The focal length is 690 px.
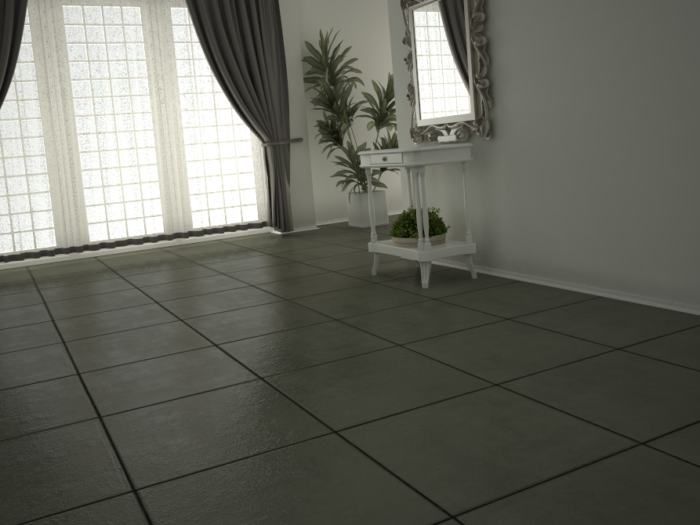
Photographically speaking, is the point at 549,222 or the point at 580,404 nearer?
the point at 580,404

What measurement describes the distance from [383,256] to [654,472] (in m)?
3.56

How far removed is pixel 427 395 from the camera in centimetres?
234

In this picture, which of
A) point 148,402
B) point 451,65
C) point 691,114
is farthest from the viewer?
point 451,65

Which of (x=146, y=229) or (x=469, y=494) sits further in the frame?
(x=146, y=229)

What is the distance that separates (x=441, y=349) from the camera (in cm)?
283

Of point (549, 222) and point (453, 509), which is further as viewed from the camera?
point (549, 222)

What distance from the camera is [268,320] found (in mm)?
3546

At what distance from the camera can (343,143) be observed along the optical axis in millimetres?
7742

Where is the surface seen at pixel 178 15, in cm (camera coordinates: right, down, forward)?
(-162, -234, 637)

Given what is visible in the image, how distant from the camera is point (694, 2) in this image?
110 inches

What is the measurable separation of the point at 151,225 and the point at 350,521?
526cm

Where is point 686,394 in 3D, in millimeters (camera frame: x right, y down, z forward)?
(1032, 403, 2173)

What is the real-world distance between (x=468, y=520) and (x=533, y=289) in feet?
7.60

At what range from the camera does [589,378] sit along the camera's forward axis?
238cm

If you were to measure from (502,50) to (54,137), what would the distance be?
13.5 ft

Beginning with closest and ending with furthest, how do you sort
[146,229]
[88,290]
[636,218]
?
1. [636,218]
2. [88,290]
3. [146,229]

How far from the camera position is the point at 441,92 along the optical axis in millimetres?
4288

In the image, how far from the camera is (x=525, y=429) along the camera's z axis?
202 cm

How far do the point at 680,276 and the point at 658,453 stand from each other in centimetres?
150

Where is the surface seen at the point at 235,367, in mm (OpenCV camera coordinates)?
(-460, 418, 2815)

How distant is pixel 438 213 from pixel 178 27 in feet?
11.1

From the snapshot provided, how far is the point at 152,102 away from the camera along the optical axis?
21.0ft
